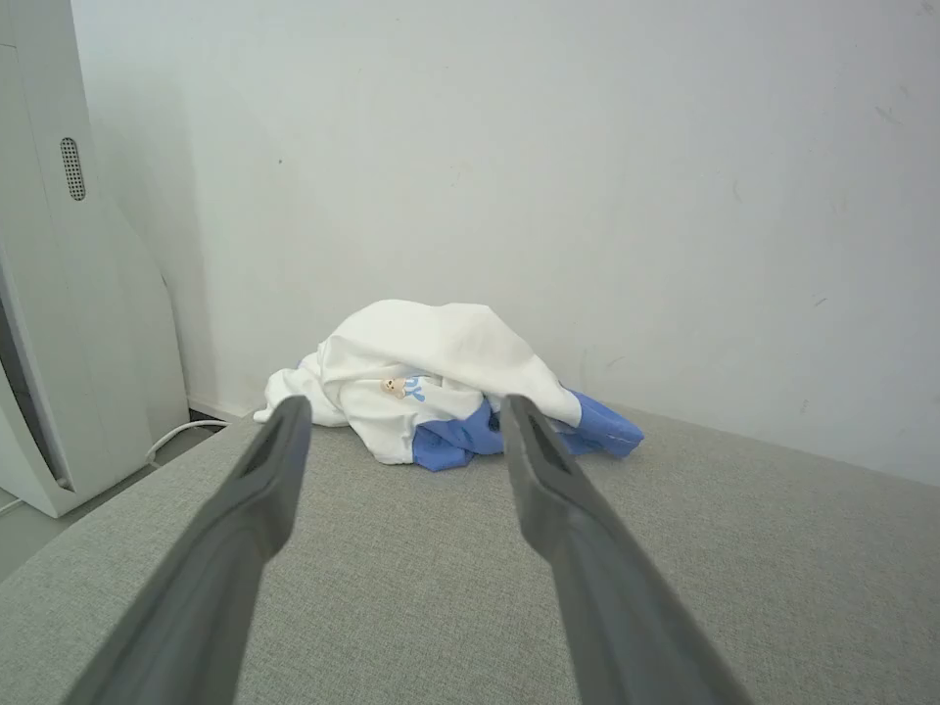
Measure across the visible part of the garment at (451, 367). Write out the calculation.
True size ≈ 13.7 cm
Endpoints: (446, 468), (455, 304)
Size in pixels = sqrt((455 - 446)^2 + (468 - 304)^2) = 164 px
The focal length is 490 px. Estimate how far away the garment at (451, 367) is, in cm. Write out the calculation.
Distance = focal length * true size / size in pixels = 490 * 13.7 / 164 = 40.9 cm
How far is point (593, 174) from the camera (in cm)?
60.5
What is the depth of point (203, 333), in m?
1.014
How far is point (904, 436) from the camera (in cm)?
55.2
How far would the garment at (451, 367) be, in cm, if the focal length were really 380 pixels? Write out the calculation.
Distance = focal length * true size / size in pixels = 380 * 13.7 / 164 = 31.7 cm
